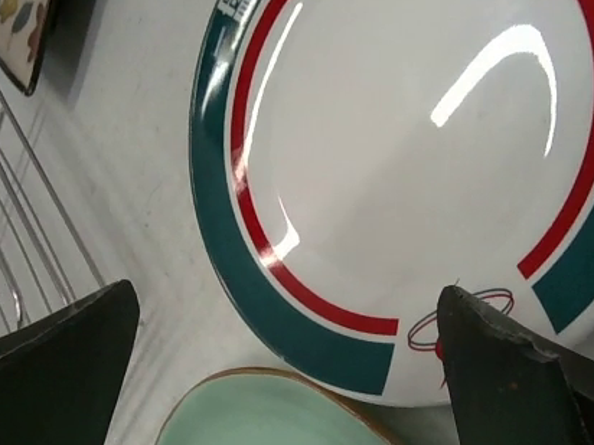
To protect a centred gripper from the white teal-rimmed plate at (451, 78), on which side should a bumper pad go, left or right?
Right.
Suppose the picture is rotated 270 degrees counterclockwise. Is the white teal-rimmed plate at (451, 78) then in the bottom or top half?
Bottom.
